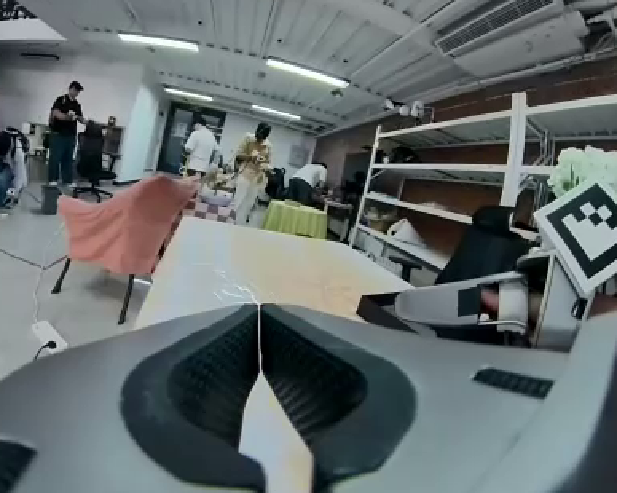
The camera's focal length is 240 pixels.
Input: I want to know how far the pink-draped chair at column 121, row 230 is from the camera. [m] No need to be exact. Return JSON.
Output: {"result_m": 1.0}
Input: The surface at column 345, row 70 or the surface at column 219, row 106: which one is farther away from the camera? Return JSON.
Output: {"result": "surface at column 219, row 106"}
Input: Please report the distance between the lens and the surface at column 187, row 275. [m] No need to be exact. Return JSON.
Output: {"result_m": 0.4}
